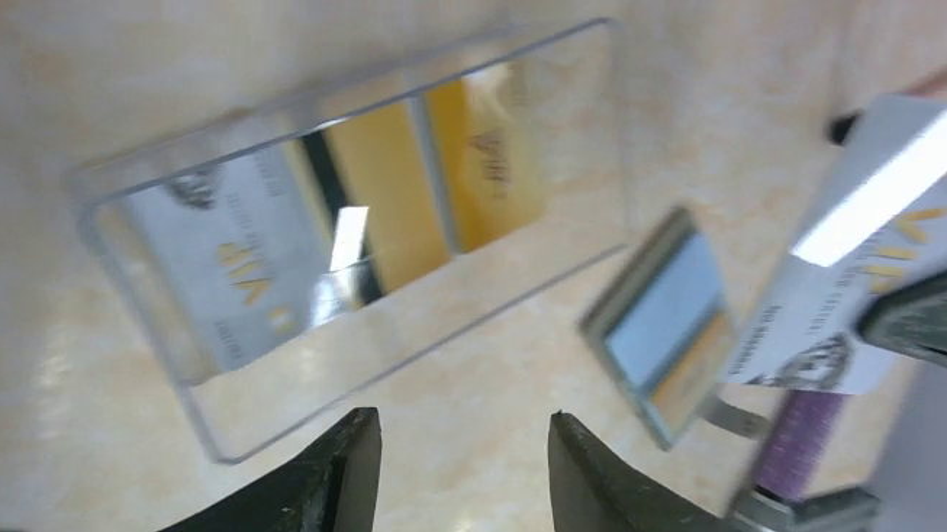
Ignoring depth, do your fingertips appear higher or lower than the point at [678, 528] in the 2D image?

The fingertips are higher in the 2D image.

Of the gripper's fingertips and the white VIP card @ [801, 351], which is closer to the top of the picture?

The white VIP card @ [801, 351] is nearer the top of the picture than the gripper's fingertips.

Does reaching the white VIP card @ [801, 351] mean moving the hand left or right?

Compared with the jaws, the white VIP card @ [801, 351] is off to the right.

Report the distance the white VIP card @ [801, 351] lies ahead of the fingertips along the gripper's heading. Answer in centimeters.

Only counting the approach direction, the white VIP card @ [801, 351] is forward of the fingertip plane by 3.5 centimeters.

